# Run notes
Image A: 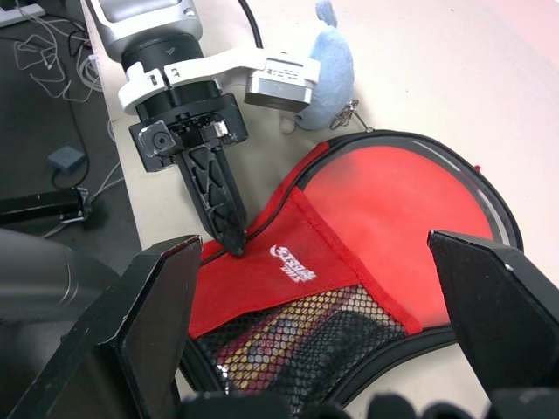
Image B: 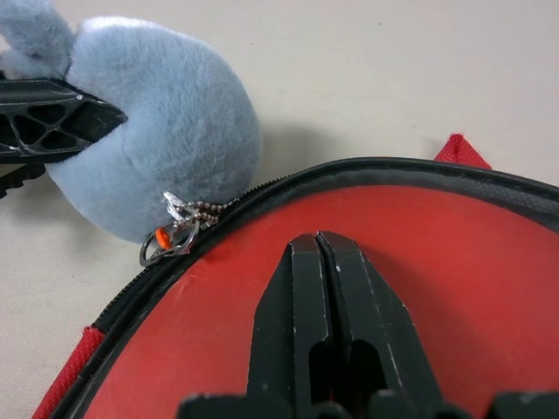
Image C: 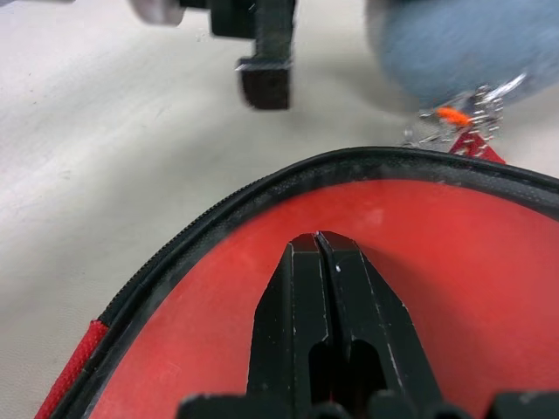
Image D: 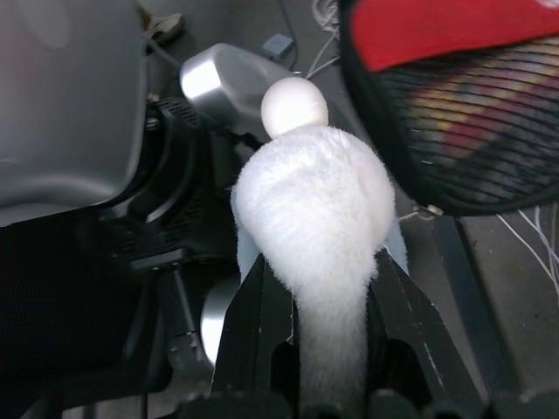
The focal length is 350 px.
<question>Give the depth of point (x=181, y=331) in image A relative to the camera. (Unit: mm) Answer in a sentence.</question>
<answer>The depth is 83 millimeters.</answer>
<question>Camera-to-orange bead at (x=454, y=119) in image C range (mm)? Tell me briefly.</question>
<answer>Roughly 128 millimeters.</answer>
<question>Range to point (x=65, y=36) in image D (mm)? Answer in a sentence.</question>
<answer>Point (x=65, y=36) in image D sits about 123 millimeters away.</answer>
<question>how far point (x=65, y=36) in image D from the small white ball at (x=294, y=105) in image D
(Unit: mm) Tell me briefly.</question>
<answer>approx 94 millimeters</answer>
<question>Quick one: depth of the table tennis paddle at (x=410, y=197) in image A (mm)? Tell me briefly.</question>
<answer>Depth: 277 millimeters.</answer>
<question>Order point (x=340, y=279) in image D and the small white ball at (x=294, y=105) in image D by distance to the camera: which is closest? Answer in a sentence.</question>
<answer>Point (x=340, y=279) in image D is closer.</answer>
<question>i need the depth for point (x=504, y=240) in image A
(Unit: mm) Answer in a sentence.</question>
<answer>It's roughly 271 millimeters from the lens.</answer>
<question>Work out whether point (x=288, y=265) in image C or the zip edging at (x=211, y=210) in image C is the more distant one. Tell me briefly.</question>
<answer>The zip edging at (x=211, y=210) in image C, by depth.</answer>
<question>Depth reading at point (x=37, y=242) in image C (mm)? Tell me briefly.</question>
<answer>About 169 millimeters from the camera.</answer>
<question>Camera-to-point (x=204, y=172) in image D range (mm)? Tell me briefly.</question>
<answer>Looks like 252 millimeters.</answer>
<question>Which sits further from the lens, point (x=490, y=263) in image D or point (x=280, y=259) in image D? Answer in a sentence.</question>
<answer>Point (x=490, y=263) in image D is the farther one.</answer>
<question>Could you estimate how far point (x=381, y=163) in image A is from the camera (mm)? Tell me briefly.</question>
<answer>289 millimeters from the camera.</answer>
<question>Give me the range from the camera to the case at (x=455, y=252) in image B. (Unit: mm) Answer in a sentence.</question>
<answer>Its depth is about 100 millimeters.</answer>
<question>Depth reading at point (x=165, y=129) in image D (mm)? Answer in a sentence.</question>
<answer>I'd say 225 millimeters.</answer>
